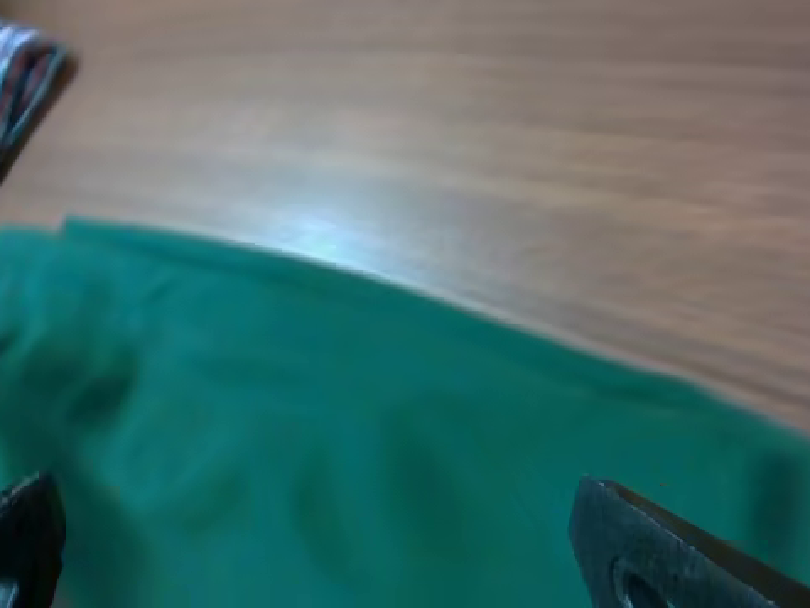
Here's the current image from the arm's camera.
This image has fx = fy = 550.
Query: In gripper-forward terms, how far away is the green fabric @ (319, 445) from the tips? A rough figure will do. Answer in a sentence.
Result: It's 140 mm.
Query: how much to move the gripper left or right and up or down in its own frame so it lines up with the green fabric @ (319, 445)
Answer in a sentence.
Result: You'd move 6 mm left and 101 mm down.
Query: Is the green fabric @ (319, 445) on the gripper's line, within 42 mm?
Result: No
